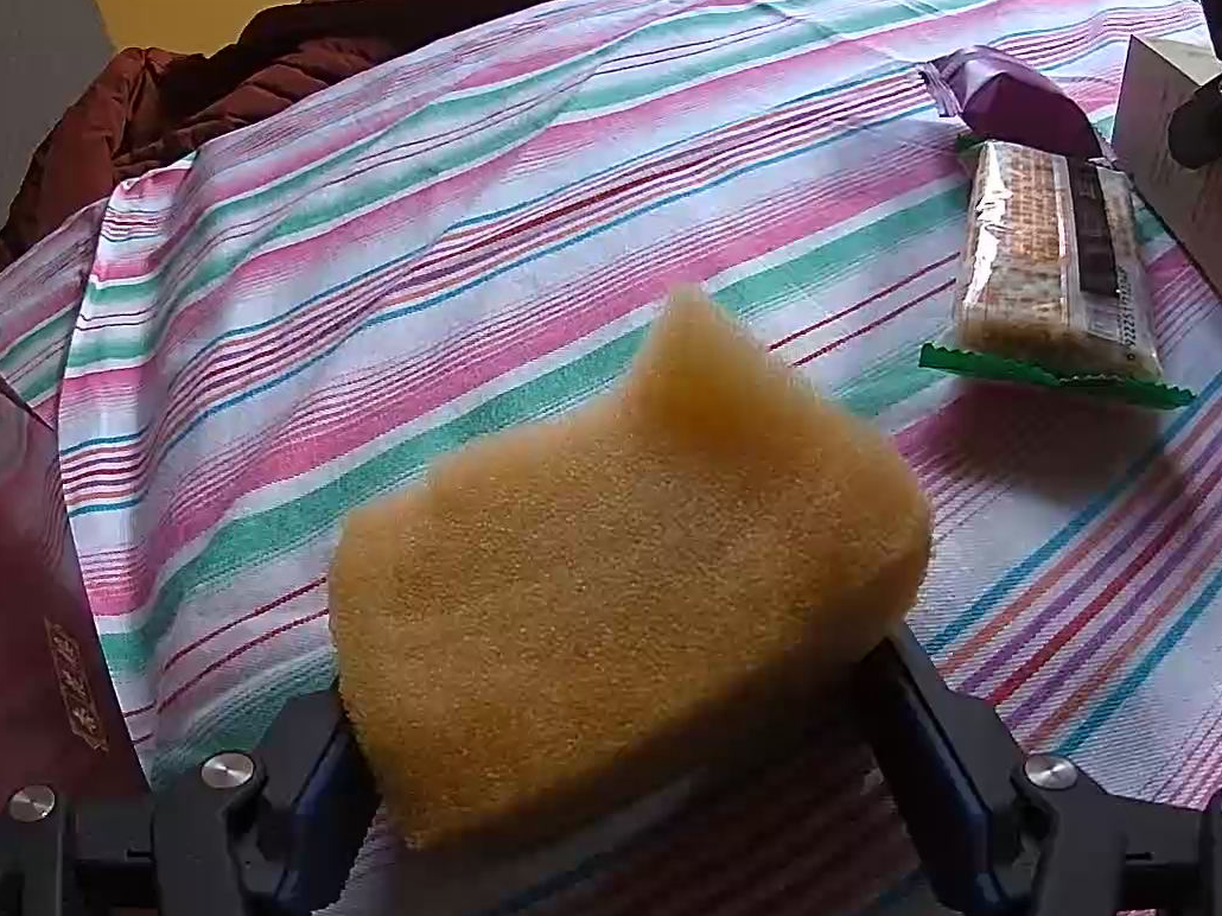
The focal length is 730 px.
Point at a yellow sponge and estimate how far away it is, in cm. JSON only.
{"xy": [635, 581], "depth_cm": 8.7}
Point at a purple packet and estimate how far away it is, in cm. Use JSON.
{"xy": [1004, 100], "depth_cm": 19.4}
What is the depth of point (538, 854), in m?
0.100
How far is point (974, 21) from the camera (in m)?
0.293
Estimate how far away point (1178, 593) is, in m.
0.109
